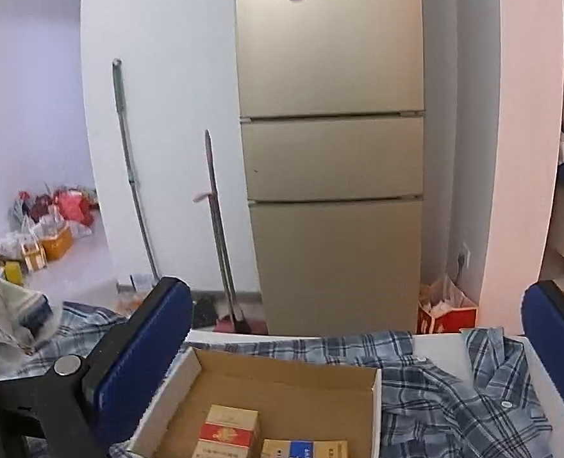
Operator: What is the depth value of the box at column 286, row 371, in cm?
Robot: Roughly 47 centimetres from the viewpoint.
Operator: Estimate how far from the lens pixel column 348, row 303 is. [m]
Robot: I'd estimate 1.27 metres.
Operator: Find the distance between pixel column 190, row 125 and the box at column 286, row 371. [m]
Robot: ~1.38 metres
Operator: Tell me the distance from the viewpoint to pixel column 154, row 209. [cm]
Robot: 182 centimetres.
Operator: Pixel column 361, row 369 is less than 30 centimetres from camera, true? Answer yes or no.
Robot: no
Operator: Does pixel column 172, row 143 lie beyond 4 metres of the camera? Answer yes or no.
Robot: no
